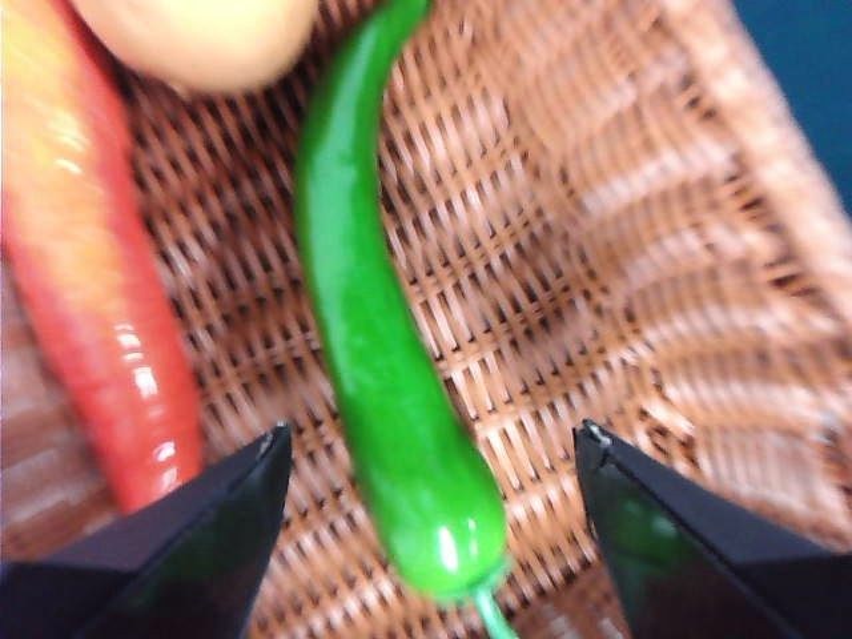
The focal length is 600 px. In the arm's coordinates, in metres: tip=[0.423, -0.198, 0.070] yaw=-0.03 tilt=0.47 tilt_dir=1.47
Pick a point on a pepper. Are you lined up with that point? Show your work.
Pepper: at (380, 346)
Where the gripper would land: (434, 438)
Gap right in the image ~ -0.013 m
Gap up in the image ~ 0.022 m
Image right, in the arm's axes = (cos(yaw), sin(yaw)) = (cos(-0.03), sin(-0.03)) = (1.000, -0.030)
Image up, in the arm's axes = (-sin(yaw), cos(yaw)) = (0.030, 1.000)
Move = gap right * image right + gap up * image up = -0.013 * (1.000, -0.030) + 0.022 * (0.030, 1.000) = (-0.012, 0.022) m
Target = tip + move = (0.423, -0.198) + (-0.012, 0.022) = (0.411, -0.176) m
Distance to move = sqrt((-0.012)**2 + 0.022**2) = 0.025 m
Lined up (within 0.02 m)? 0.025 >= 0.02, so no
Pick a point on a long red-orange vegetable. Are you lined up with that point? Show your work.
Long red-orange vegetable: at (100, 294)
Where the gripper would land: (434, 438)
Gap right in the image ~ -0.078 m
Gap up in the image ~ 0.035 m
Image right, in the arm's axes = (cos(yaw), sin(yaw)) = (cos(-0.03), sin(-0.03)) = (1.000, -0.030)
Image up, in the arm's axes = (-sin(yaw), cos(yaw)) = (0.030, 1.000)
Move = gap right * image right + gap up * image up = -0.078 * (1.000, -0.030) + 0.035 * (0.030, 1.000) = (-0.077, 0.037) m
Target = tip + move = (0.423, -0.198) + (-0.077, 0.037) = (0.346, -0.161) m
Distance to move = sqrt((-0.077)**2 + 0.037**2) = 0.085 m
Lined up (within 0.02 m)? 0.085 >= 0.02, so no
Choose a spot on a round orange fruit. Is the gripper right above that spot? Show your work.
Round orange fruit: at (200, 33)
Where the gripper would land: (434, 438)
Gap right in the image ~ -0.053 m
Gap up in the image ~ 0.091 m
Image right, in the arm's axes = (cos(yaw), sin(yaw)) = (cos(-0.03), sin(-0.03)) = (1.000, -0.030)
Image up, in the arm's axes = (-sin(yaw), cos(yaw)) = (0.030, 1.000)
Move = gap right * image right + gap up * image up = -0.053 * (1.000, -0.030) + 0.091 * (0.030, 1.000) = (-0.050, 0.093) m
Target = tip + move = (0.423, -0.198) + (-0.050, 0.093) = (0.373, -0.105) m
Distance to move = sqrt((-0.050)**2 + 0.093**2) = 0.106 m
Lined up (within 0.02 m)? 0.106 >= 0.02, so no
